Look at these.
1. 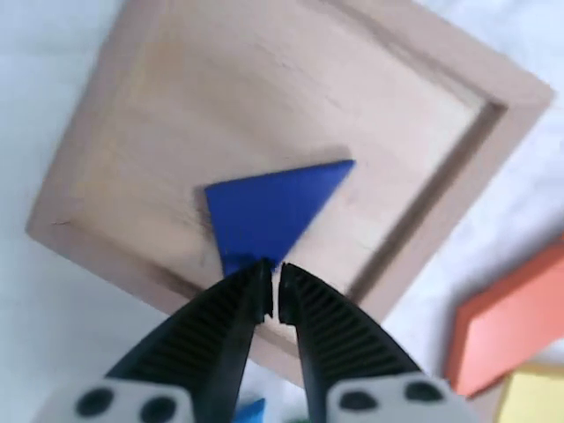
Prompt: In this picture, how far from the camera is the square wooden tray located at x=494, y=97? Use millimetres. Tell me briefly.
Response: I'd estimate 115 millimeters.

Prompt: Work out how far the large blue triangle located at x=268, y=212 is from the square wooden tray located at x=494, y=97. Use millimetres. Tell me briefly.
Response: About 74 millimeters, straight-line.

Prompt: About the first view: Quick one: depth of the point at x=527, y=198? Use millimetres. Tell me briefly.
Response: Close to 126 millimeters.

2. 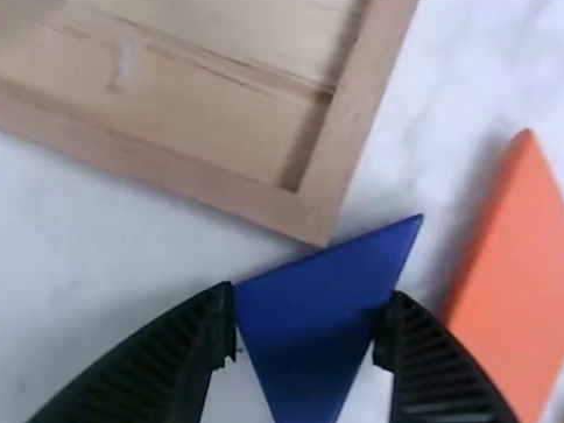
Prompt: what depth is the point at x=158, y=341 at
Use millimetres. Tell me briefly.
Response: Close to 101 millimeters.

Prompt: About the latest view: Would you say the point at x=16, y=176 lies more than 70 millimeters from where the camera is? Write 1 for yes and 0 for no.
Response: 1

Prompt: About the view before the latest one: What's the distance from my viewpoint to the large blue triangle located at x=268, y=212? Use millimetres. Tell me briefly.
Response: I'd say 127 millimeters.

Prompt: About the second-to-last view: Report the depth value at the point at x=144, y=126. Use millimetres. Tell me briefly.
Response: The point at x=144, y=126 sits about 125 millimeters away.

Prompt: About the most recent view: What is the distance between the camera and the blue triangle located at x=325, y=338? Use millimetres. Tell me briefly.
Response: About 114 millimeters from the camera.

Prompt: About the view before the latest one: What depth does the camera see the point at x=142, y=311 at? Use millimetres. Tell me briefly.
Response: It's roughly 143 millimeters from the lens.

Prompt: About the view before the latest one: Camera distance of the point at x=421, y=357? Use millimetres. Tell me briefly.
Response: It's 142 millimeters away.

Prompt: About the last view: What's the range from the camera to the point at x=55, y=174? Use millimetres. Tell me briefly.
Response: About 124 millimeters from the camera.

